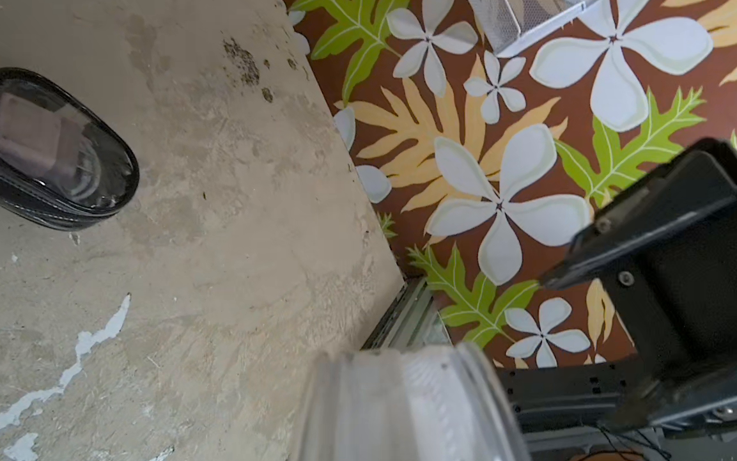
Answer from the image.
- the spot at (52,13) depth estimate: 37.3 cm
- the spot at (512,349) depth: 76.0 cm
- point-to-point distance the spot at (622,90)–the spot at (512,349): 44.3 cm
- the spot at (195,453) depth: 35.7 cm
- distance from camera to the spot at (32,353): 29.4 cm
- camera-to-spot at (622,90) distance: 56.5 cm
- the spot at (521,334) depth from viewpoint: 74.3 cm
